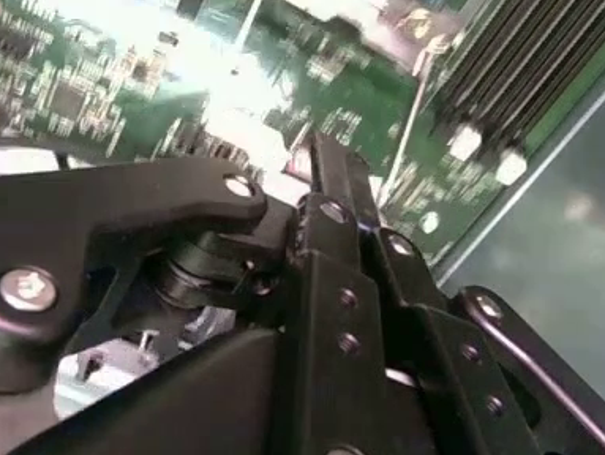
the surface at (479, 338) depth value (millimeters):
102
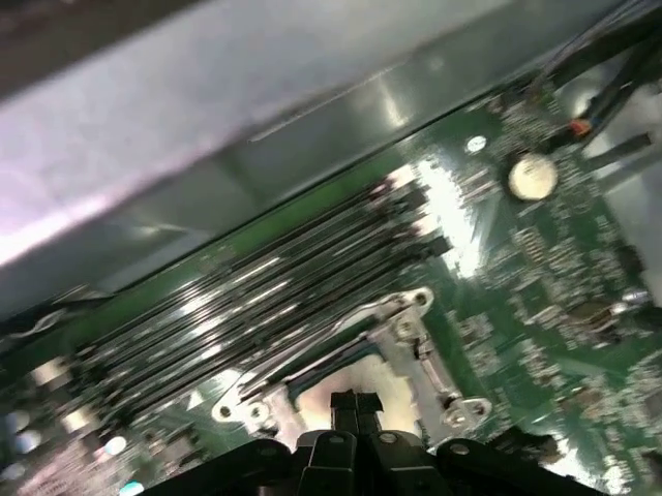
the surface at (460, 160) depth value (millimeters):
177
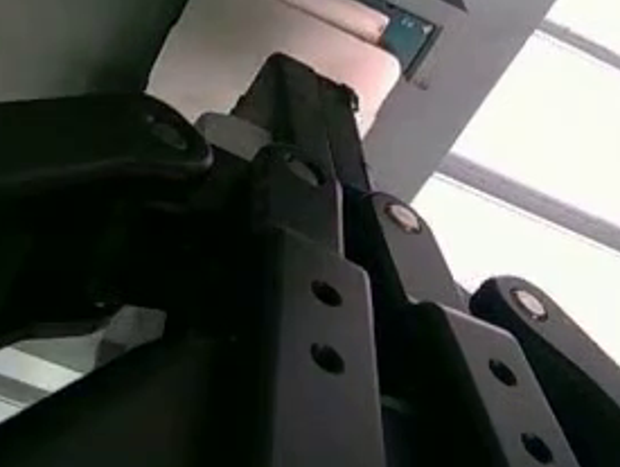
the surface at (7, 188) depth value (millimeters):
88
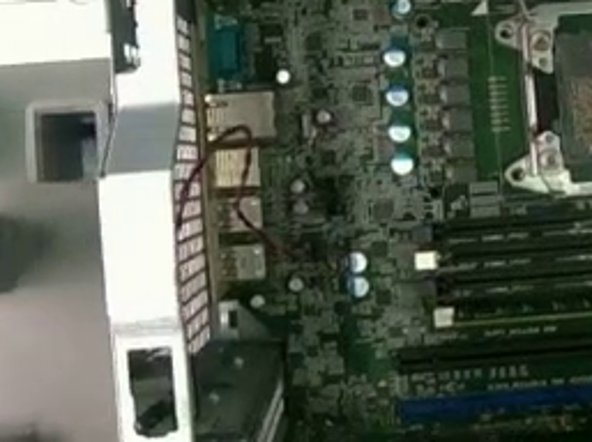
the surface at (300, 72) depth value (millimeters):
357
